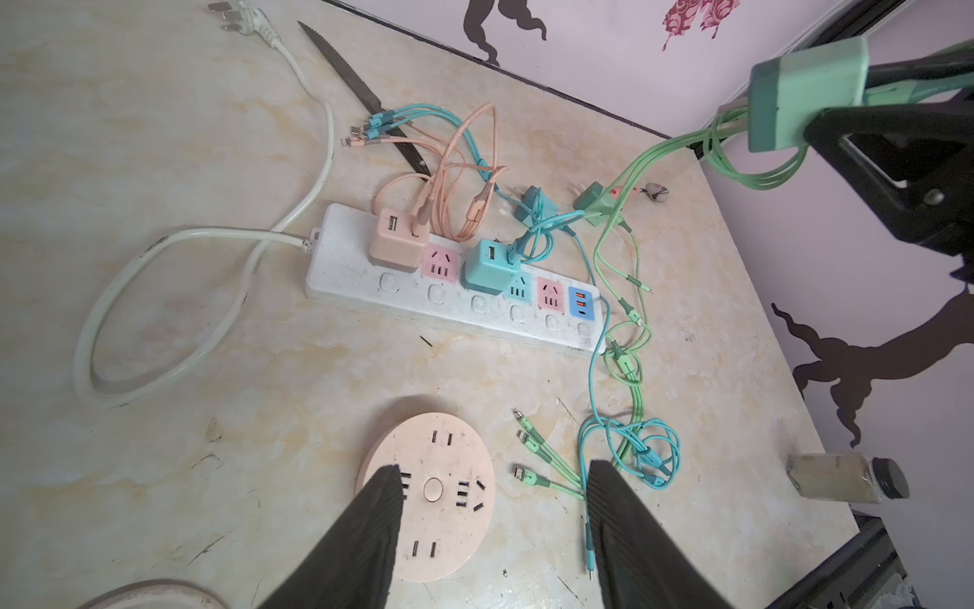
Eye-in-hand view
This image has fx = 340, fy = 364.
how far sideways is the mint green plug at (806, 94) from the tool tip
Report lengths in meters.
Right by 0.161 meters

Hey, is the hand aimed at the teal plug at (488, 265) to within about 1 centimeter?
No

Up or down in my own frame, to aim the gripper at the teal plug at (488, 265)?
Down

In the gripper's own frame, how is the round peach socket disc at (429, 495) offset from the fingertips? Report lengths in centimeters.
Left by 4.4 centimeters, down by 14.5 centimeters and forward by 9.5 centimeters

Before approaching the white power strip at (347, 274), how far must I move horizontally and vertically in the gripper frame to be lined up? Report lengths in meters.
Left by 0.116 meters and down by 0.024 meters

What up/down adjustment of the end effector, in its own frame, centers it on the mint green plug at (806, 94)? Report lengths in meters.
Up by 0.094 meters

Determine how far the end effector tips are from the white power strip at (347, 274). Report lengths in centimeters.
22.2 centimeters

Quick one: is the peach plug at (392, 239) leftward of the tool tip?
Yes

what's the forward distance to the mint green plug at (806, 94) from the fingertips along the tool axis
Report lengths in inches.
5.3 inches

